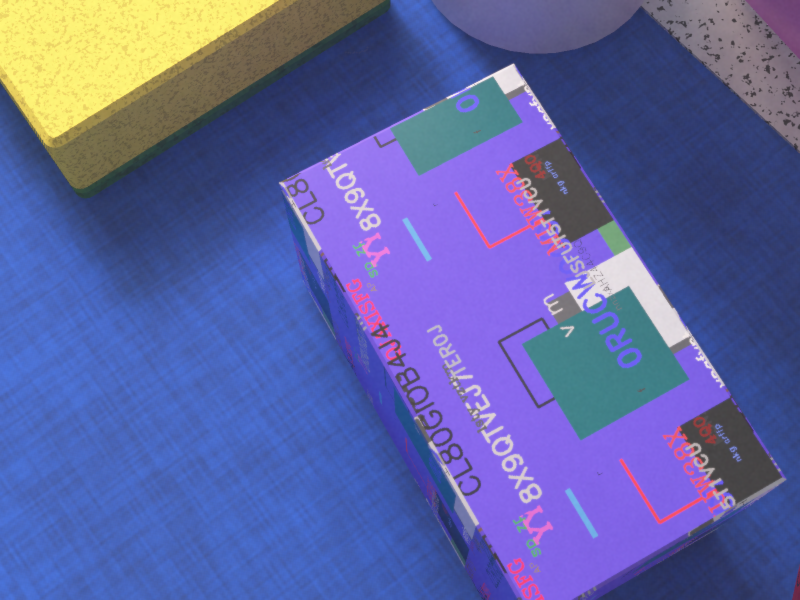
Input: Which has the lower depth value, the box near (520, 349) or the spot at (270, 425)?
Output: the box near (520, 349)
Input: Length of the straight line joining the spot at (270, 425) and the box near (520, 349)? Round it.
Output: ~10 cm
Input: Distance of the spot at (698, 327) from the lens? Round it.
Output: ~37 cm
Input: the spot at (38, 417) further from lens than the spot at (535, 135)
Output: yes
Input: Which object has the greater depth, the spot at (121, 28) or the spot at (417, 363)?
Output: the spot at (121, 28)
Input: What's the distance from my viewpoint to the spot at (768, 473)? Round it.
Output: ~28 cm
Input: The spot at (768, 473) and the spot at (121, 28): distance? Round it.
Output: ~21 cm
